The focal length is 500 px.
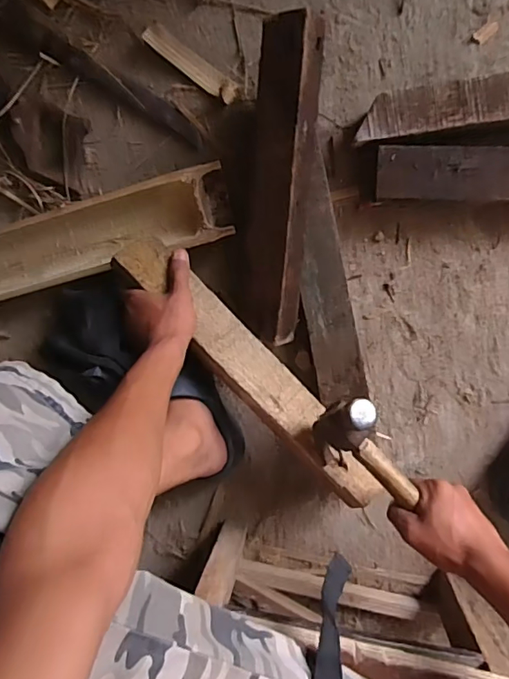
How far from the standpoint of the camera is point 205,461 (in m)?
0.591

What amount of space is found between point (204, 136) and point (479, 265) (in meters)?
0.394

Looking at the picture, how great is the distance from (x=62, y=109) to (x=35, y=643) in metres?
0.649

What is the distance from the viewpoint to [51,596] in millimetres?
264

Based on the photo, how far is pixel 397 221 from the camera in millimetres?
639

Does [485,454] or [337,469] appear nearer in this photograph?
[337,469]

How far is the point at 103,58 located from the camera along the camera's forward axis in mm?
668

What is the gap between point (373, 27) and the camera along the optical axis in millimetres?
631

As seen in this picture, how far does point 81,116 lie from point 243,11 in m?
0.255

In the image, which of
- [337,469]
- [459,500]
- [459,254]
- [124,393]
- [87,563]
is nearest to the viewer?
[87,563]

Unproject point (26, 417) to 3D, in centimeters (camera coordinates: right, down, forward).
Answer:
(-18.9, 6.4, 41.3)

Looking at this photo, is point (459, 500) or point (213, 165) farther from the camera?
point (213, 165)

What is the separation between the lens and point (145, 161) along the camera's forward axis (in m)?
0.685

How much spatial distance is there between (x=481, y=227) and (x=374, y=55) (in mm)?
257

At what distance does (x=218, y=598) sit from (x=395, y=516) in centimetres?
20.0

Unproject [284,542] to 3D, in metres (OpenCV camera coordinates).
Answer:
(0.041, 0.280, 0.688)

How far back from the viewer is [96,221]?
0.672 m

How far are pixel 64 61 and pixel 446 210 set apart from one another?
54.3 cm

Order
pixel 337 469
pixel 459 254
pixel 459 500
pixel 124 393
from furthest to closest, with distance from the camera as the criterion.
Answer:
pixel 459 254 → pixel 337 469 → pixel 459 500 → pixel 124 393

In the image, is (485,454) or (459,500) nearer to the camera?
(459,500)

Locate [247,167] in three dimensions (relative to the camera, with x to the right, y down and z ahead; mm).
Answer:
(-8, -213, 619)

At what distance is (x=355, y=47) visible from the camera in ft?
2.086

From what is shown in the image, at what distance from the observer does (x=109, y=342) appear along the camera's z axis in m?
0.559
